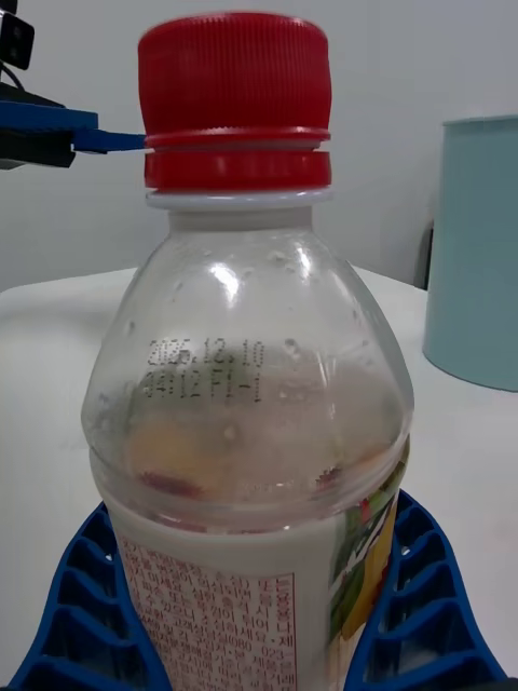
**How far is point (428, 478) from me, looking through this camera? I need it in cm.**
Estimated at 28.4 centimeters.

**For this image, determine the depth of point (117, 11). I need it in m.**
It's roughly 1.069 meters from the lens.

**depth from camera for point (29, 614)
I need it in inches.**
8.3 inches, roughly.

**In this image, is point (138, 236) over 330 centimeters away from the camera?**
No

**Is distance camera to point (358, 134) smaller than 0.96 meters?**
No

